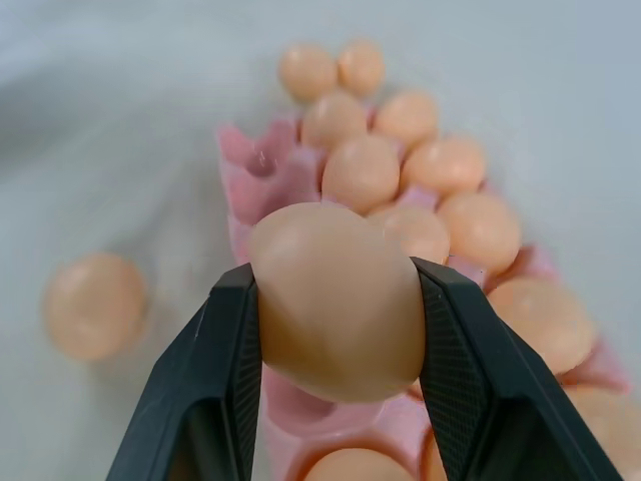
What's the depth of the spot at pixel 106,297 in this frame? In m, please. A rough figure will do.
0.15 metres.

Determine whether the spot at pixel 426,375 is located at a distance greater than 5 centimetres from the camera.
Yes.

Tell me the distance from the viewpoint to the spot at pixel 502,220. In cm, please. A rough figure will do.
16 centimetres.

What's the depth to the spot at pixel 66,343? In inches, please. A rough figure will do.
6 inches.

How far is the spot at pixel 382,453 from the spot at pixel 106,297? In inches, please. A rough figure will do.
4 inches.

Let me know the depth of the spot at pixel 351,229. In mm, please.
87 millimetres.

